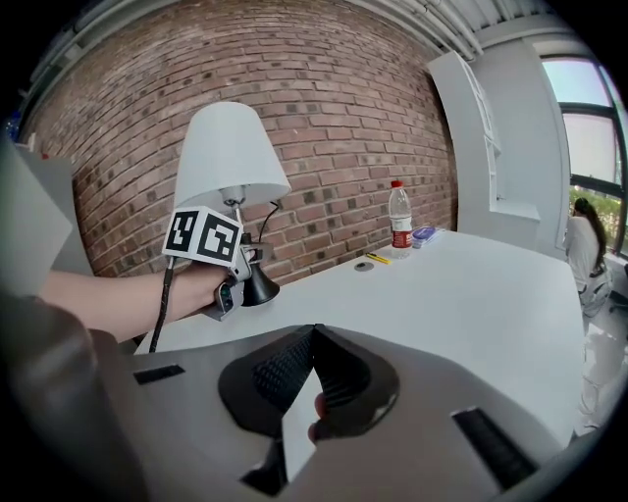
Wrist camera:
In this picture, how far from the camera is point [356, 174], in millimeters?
568 millimeters.
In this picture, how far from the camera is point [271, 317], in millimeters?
311 millimeters.
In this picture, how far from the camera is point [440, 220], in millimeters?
866 millimeters.
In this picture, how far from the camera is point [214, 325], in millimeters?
310 millimeters.
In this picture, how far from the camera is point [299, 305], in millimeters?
331 millimeters.
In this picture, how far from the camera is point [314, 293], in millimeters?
360 millimeters.
